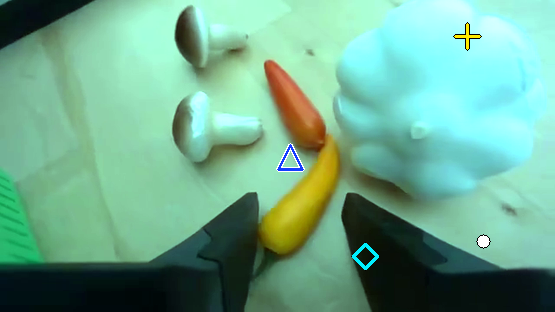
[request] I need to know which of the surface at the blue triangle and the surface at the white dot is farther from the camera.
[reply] surface at the blue triangle
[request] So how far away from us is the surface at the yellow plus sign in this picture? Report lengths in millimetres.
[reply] 58
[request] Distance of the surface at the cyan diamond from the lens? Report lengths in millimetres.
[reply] 87
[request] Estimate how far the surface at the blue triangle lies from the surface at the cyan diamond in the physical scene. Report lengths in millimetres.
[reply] 41
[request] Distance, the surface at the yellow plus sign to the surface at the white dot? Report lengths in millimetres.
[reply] 57
